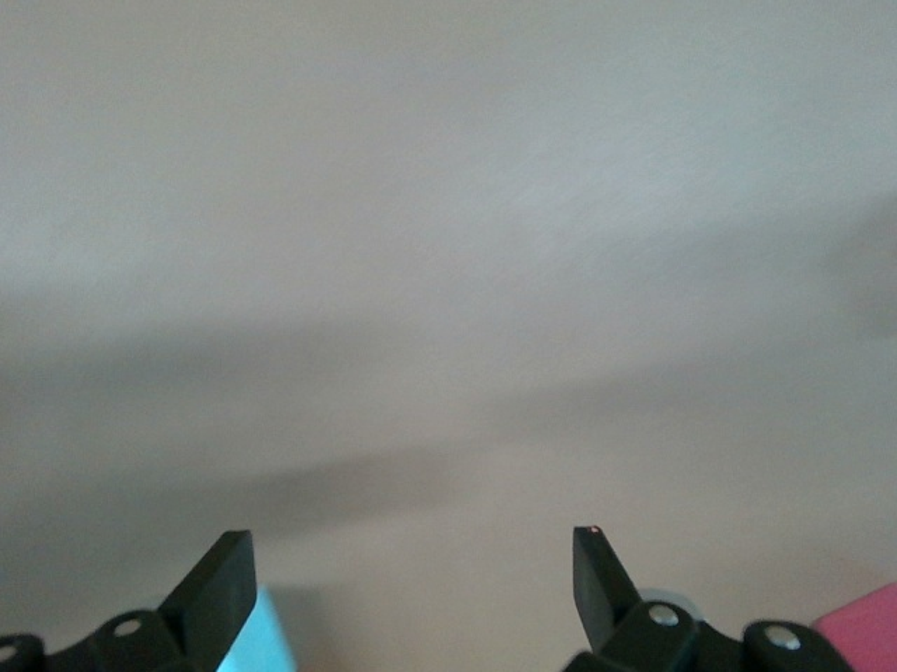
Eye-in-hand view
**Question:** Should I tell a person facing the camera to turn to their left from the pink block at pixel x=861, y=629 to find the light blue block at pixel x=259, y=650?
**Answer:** no

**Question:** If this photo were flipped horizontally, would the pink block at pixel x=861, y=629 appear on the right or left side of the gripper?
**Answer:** left

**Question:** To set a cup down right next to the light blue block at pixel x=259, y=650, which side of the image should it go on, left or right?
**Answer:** left

